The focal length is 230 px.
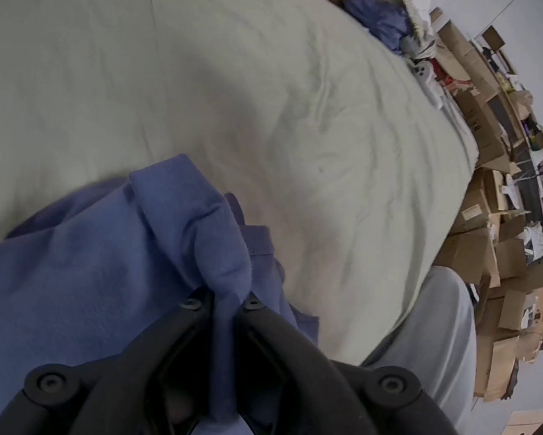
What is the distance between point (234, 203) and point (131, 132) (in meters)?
0.101

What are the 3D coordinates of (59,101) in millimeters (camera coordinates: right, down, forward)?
(-179, -97, 124)

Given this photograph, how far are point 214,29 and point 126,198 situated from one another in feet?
0.778

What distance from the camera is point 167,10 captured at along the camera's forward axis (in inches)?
7.66

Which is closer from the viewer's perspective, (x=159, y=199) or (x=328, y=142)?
(x=159, y=199)

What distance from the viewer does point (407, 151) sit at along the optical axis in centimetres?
31.8

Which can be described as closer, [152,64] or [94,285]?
[94,285]

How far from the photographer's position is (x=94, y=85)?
0.141 meters

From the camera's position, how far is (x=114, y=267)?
120 mm

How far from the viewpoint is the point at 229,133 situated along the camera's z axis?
7.45 inches

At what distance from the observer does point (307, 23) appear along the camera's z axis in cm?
31.1

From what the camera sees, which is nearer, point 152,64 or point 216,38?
point 152,64

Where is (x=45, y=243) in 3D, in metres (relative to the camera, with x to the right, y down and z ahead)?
(-0.145, 0.023, 0.102)

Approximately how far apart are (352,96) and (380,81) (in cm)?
12.8

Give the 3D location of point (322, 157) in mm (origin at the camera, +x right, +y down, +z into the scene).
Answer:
(53, -59, 230)

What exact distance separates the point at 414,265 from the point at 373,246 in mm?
85

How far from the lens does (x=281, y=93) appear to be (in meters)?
0.229

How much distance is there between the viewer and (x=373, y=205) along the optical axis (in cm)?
24.9

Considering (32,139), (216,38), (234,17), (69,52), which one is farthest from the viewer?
(234,17)

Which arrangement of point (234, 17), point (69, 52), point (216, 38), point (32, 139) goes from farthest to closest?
point (234, 17) → point (216, 38) → point (69, 52) → point (32, 139)

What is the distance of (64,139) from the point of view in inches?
4.87

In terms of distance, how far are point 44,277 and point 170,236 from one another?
9.7 cm

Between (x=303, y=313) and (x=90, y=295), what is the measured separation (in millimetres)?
157
